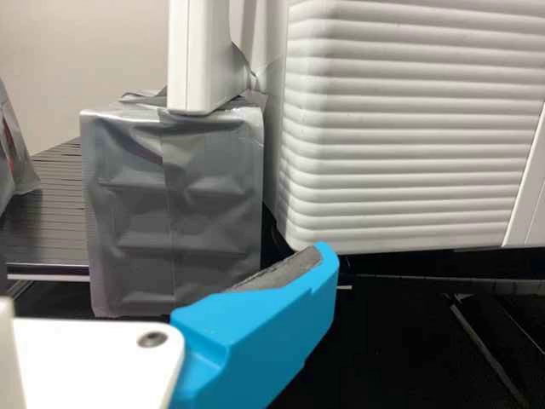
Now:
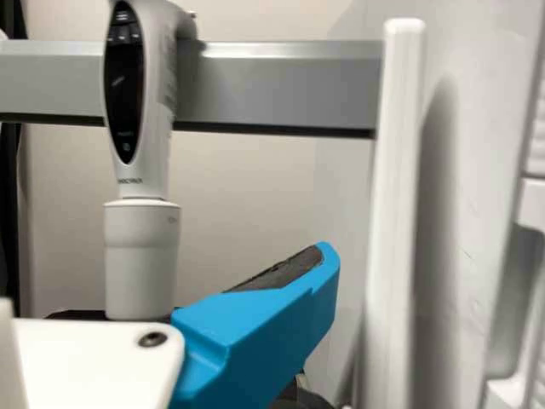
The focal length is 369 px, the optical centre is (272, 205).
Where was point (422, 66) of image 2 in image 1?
out of view
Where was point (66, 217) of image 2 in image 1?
out of view
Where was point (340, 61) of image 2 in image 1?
out of view
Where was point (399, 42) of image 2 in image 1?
out of view
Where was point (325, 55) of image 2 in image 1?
out of view
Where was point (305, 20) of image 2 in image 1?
out of view
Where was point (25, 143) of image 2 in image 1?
out of view
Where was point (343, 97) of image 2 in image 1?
out of view
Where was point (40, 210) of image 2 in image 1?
out of view
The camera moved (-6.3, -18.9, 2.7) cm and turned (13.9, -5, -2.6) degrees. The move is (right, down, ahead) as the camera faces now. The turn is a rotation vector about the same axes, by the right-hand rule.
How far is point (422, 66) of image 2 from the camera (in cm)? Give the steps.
Match in image 1: out of view, so can't triangulate
Depth ≈ 18.9 cm
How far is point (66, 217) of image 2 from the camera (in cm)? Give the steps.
Match in image 1: out of view, so can't triangulate
Depth ≈ 106.0 cm
